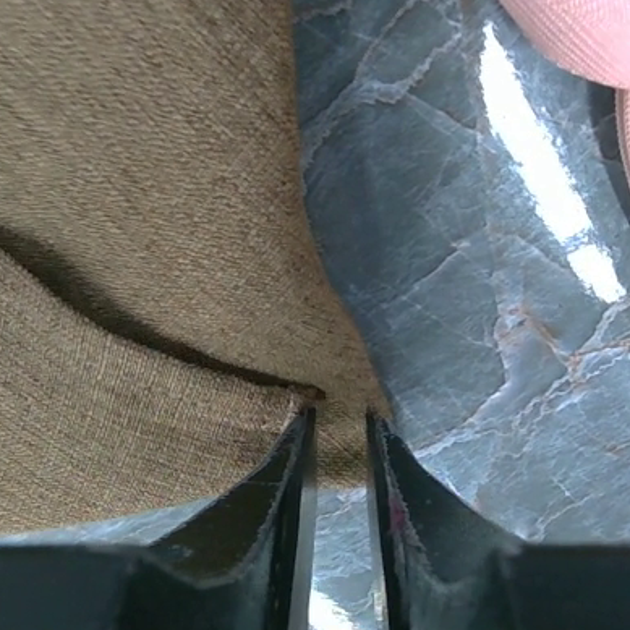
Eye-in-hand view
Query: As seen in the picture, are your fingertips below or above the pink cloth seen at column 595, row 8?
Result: below
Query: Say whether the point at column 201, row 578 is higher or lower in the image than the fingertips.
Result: lower
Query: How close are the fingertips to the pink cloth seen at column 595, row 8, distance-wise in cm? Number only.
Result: 9.8
